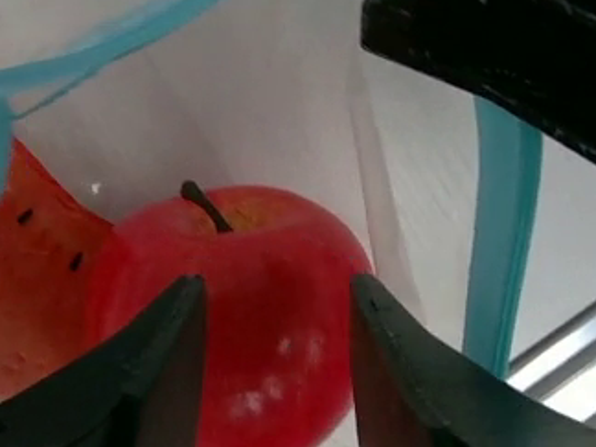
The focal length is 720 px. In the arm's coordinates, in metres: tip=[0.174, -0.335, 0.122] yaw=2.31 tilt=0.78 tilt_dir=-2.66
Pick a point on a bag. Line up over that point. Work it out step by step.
Bag: pixel (221, 30)
Going straight down, the gripper lands at: (260, 278)
Error right in the picture ~ 0.006 m (as if seen from straight overhead; perspective puts the point's pixel left of the landing spot)
Error up in the picture ~ 0.065 m
Picture right, in the arm's axes = (cos(yaw), sin(yaw)) = (cos(2.31), sin(2.31)) = (-0.674, 0.739)
Picture up, in the arm's axes = (-sin(yaw), cos(yaw)) = (-0.739, -0.674)
Move = error right * picture right + error up * picture up = 0.006 * (-0.674, 0.739) + 0.065 * (-0.739, -0.674) = (-0.052, -0.039) m
New position = tip + move = (0.174, -0.335) + (-0.052, -0.039) = (0.122, -0.374) m
Distance to move = sqrt((-0.052)**2 + (-0.039)**2) = 0.065 m
Already lined up (within 0.02 m)? 0.065 >= 0.02, so no
